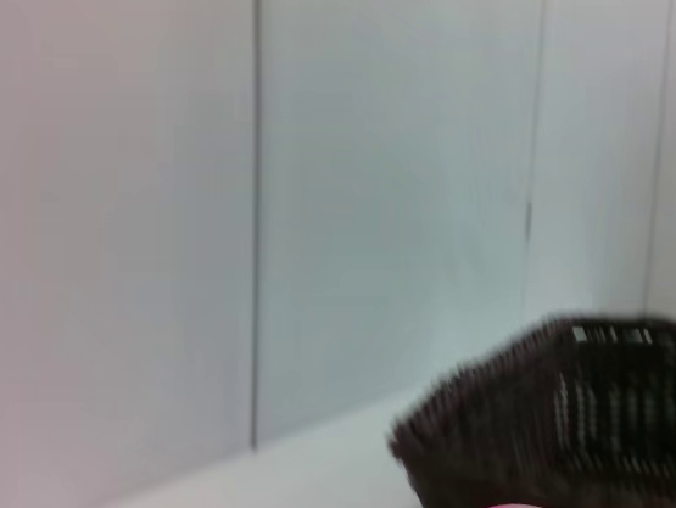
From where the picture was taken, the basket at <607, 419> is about 47.4 cm away.
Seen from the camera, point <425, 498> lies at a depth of 26.2 cm.
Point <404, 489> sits 45.5 cm from the camera.
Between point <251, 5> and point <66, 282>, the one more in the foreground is point <66, 282>.
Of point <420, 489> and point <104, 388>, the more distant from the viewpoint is point <104, 388>.
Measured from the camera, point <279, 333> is 50.8 cm away.
